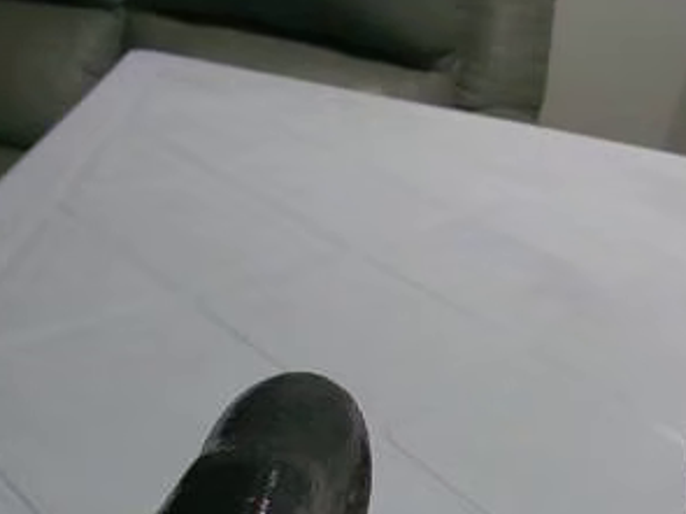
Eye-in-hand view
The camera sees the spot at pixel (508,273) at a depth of 19.7 inches.
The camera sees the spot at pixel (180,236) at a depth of 18.3 inches.
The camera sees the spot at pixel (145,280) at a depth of 16.1 inches.
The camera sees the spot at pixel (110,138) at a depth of 23.3 inches.
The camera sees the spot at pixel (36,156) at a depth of 21.0 inches.
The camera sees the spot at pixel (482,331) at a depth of 16.6 inches.
